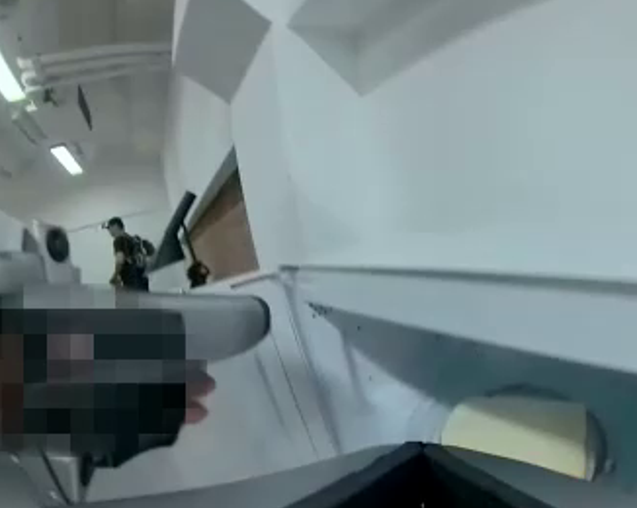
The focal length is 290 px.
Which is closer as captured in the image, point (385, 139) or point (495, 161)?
point (495, 161)

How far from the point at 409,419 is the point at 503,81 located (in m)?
0.503

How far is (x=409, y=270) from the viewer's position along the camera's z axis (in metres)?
0.137

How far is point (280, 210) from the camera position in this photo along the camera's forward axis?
0.685m

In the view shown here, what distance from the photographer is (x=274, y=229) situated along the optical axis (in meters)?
0.747

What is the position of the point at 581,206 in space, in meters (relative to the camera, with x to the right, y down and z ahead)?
(0.335, -0.078, 0.287)

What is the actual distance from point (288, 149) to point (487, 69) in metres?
0.386

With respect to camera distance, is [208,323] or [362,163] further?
[362,163]

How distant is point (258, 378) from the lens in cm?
25.4

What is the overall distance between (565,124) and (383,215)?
0.427 metres

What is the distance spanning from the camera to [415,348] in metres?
0.335

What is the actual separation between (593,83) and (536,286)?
1.265ft

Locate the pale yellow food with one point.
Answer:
[522,430]

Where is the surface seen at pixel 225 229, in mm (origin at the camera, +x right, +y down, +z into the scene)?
(-602, -160, 2030)

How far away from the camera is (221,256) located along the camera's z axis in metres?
2.312

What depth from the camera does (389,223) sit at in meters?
0.656

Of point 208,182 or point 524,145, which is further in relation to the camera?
point 208,182

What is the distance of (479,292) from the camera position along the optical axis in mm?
103
